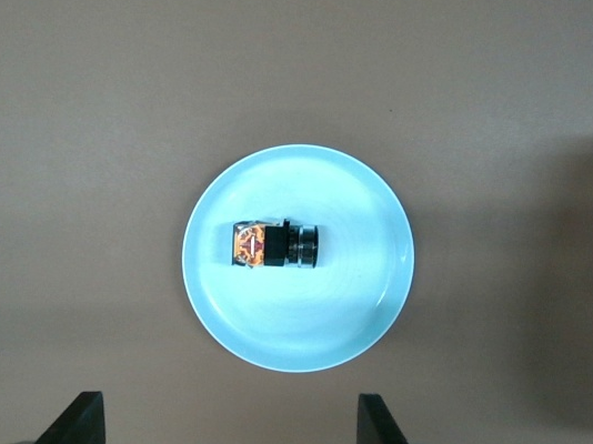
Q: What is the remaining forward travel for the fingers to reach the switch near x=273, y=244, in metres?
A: 0.176
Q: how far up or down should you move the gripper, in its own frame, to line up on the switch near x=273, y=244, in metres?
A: 0.055 up
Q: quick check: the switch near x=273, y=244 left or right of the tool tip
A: right
